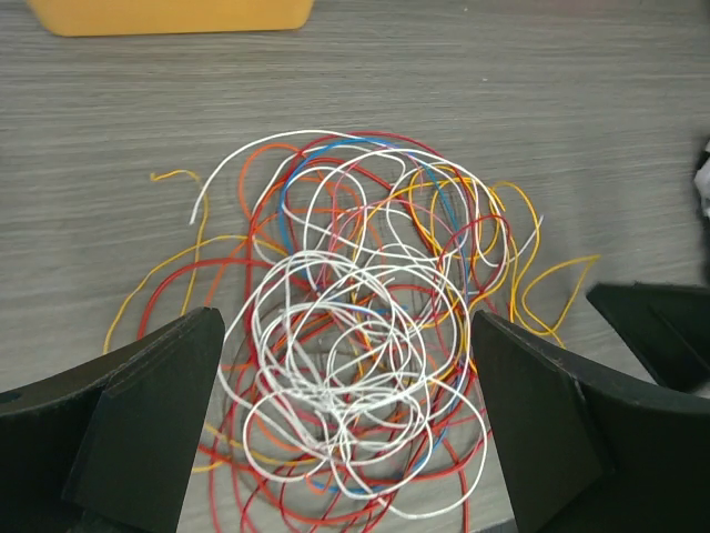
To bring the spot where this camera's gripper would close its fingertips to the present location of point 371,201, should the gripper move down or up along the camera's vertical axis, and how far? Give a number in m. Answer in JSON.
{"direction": "up", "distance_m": 0.070}

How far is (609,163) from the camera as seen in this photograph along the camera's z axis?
16.34 inches

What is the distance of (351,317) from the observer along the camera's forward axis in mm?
303

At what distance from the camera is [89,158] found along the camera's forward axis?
280 mm

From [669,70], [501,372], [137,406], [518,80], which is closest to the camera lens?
[137,406]

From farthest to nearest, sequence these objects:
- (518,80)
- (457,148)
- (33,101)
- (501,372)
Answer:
(518,80)
(457,148)
(33,101)
(501,372)

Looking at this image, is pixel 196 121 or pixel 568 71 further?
pixel 568 71

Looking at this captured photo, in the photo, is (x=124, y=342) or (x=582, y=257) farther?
(x=582, y=257)

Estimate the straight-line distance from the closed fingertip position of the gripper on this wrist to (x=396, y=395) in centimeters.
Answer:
17.2

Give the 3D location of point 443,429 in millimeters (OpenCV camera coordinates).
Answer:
(68, 124, 337)

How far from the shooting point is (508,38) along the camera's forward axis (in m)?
0.390

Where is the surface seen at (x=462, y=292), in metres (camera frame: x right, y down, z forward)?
(0.085, 0.019, 0.348)

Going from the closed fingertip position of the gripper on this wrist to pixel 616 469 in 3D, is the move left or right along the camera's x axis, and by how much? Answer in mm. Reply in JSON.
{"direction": "right", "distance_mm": 45}

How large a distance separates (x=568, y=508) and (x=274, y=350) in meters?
0.234

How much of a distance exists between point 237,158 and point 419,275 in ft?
0.509

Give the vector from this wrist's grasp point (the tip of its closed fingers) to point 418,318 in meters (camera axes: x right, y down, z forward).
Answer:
(0.052, 0.020, 0.186)

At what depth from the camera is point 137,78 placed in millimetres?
292

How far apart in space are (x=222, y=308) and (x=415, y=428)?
0.526 feet

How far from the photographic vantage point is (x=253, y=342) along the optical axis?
28.9 centimetres

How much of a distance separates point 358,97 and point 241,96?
9.0 cm

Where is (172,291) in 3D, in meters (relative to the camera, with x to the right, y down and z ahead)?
(-0.122, 0.015, 0.289)

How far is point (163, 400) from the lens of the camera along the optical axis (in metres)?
0.104

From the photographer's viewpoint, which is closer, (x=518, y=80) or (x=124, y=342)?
(x=124, y=342)

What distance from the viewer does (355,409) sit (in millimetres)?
301

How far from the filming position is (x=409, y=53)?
0.358 meters

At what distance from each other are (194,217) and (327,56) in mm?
161

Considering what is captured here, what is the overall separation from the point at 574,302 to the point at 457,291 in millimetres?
132
